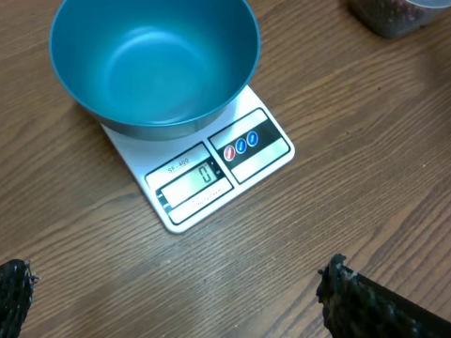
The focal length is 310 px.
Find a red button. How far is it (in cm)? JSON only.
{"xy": [230, 151], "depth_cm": 29.9}
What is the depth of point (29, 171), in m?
0.31
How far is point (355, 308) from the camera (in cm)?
8.0
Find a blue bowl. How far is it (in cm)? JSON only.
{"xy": [155, 57], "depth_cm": 30.8}
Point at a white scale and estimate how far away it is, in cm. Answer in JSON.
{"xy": [196, 169], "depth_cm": 29.1}
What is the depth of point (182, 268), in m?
0.28
